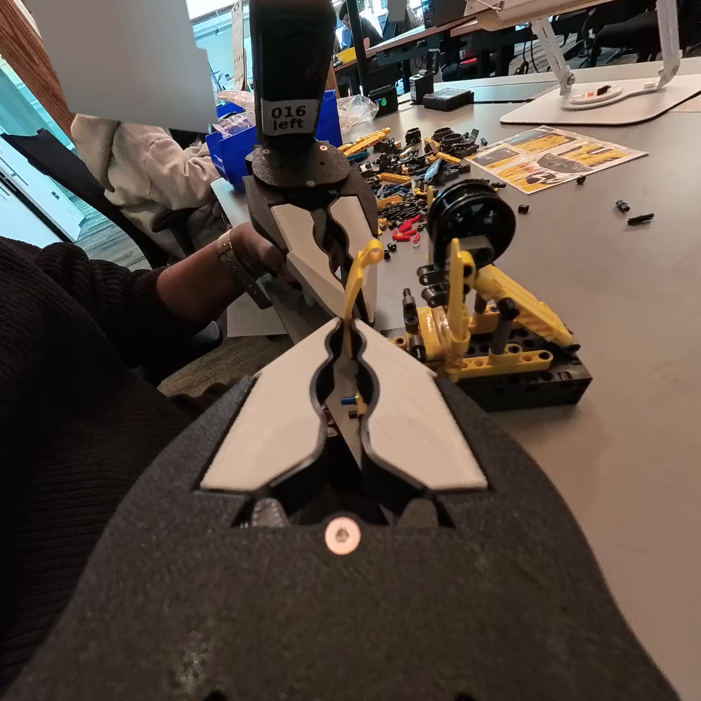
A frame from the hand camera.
the spot at pixel 142,459 depth estimate ... 23.1 cm
the spot at pixel 236,157 depth estimate ... 61.6 cm
the spot at pixel 602,213 depth estimate ... 27.0 cm
the spot at pixel 62,560 depth estimate ... 16.9 cm
the spot at pixel 128,298 depth estimate ... 31.3 cm
